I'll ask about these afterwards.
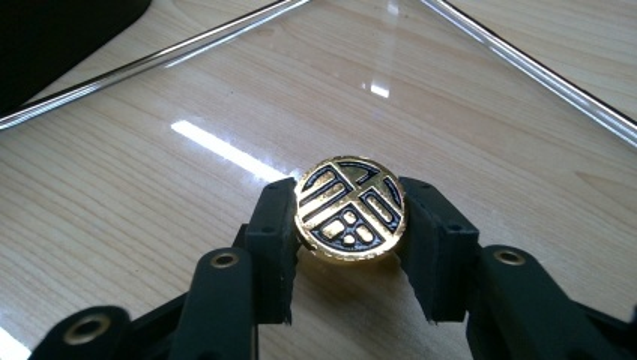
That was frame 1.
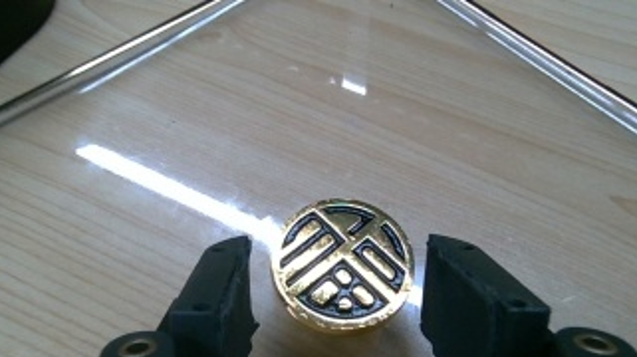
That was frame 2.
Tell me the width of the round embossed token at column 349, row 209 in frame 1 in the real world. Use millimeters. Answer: about 29 millimetres
